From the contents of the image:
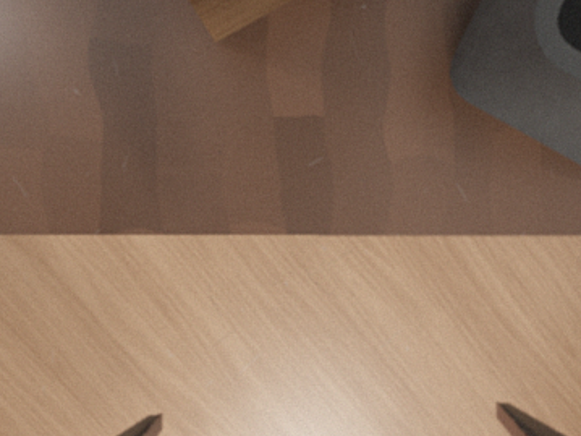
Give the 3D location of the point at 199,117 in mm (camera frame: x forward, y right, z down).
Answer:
(211, -38, -43)

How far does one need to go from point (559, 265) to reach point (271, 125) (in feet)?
0.49

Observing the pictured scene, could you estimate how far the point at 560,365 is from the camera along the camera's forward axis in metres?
0.22

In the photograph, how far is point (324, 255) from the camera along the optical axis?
218mm

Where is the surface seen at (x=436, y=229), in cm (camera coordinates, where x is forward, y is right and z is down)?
(21.6, 6.8, 0.5)

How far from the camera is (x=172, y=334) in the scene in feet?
0.73

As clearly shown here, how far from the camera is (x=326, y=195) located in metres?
0.21

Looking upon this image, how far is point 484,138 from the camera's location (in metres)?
0.21

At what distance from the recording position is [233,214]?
0.22 meters

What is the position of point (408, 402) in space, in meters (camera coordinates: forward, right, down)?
(0.226, 0.057, 0.088)

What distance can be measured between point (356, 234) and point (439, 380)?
0.08 m

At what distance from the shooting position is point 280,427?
0.23 m

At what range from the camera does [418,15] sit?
205mm

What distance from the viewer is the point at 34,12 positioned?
0.21 metres
